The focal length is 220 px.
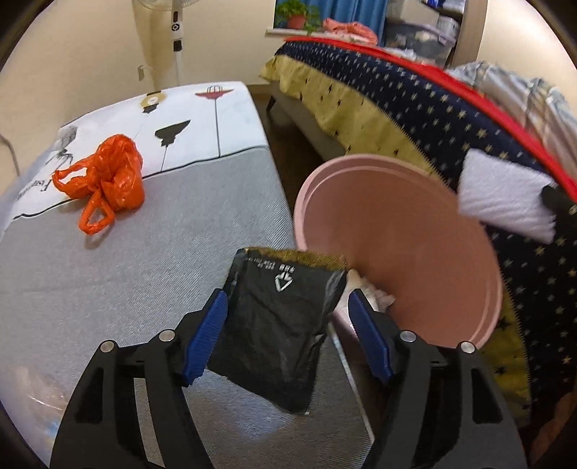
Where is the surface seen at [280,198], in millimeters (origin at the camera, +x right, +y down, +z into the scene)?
(-7, -30, 181)

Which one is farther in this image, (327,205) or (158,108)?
(158,108)

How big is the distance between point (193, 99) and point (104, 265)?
0.348 metres

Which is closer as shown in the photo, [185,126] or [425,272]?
[185,126]

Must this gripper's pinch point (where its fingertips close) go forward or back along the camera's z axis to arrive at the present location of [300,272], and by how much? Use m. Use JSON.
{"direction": "back", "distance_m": 0.019}

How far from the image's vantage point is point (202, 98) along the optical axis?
0.334 m

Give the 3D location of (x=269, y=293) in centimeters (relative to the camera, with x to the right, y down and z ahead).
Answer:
(-1.0, 3.0, 11.0)

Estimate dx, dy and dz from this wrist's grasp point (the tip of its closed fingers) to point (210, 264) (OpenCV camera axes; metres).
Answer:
(-0.052, -0.015, 0.010)

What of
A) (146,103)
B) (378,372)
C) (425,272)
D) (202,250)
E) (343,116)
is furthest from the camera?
(343,116)

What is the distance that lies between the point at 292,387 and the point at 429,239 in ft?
0.947

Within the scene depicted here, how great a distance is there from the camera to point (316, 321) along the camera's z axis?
0.101m

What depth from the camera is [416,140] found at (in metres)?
0.276

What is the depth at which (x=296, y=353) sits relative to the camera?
0.314 feet

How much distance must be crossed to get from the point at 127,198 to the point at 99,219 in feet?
0.141

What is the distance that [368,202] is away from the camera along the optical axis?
29.6cm

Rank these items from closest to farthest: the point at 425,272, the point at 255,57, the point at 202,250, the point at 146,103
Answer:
the point at 202,250 < the point at 425,272 < the point at 146,103 < the point at 255,57

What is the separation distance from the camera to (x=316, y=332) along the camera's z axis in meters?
0.100

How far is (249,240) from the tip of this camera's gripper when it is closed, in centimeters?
4.7

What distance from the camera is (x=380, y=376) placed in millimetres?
62

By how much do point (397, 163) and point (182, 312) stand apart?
292mm

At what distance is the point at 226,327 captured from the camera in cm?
10.9

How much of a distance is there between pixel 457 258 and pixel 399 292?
0.463 ft

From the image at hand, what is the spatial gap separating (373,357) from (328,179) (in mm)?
197

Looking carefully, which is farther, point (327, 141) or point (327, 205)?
point (327, 141)

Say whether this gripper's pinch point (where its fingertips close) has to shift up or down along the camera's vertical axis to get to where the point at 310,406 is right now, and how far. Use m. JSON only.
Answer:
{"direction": "down", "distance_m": 0.054}

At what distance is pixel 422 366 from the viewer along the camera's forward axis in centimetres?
5.3

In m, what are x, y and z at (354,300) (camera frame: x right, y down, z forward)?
(0.032, 0.032, 0.102)
